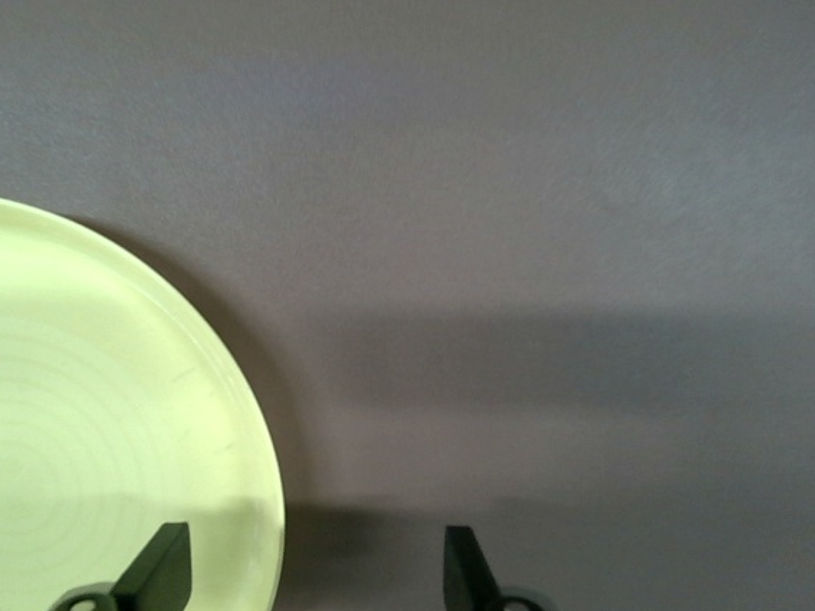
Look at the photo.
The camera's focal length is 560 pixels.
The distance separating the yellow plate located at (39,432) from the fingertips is 93 millimetres.
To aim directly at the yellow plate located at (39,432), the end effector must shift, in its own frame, up.
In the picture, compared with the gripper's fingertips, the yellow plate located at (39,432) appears higher.
